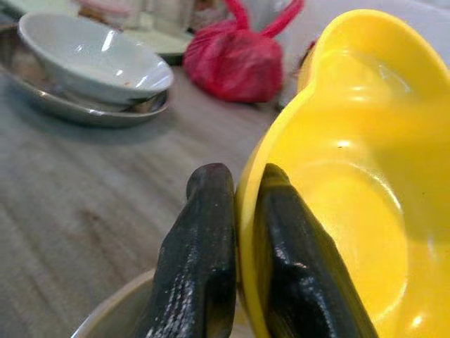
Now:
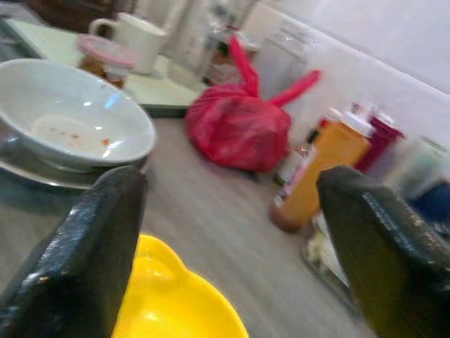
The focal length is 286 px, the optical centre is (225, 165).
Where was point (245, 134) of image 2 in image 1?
[246, 65]
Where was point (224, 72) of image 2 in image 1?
[207, 17]
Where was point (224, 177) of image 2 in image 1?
[232, 108]
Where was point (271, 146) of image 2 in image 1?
[269, 73]
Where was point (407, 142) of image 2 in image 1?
hidden
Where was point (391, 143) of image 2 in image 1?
hidden
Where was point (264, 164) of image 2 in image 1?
[265, 92]
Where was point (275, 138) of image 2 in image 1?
[272, 66]
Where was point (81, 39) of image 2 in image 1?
out of view
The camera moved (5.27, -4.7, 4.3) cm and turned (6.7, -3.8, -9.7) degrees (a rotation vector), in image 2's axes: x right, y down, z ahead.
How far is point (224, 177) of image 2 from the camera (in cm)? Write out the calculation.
Match in image 1: (232, 108)
Lens distortion: small
Corrected for the turn = (232, 108) rotated by (-6.7, 3.8, 9.7) degrees = (257, 145)
Disparity in x = 257 − 224 = 33 px
Pixels from centre = 257 − 225 = 32 px
Depth = (focal length × move right − pixels from centre × move ahead) / disparity = (286 × 5.27 − 32 × 4.3) / 33 = (1507.22 − 137.6) / 33 = 1369.62 / 33 = 41.5 cm
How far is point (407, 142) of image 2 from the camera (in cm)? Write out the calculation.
Match in image 1: hidden, so can't triangulate
Estimated depth ≈ 51.0 cm
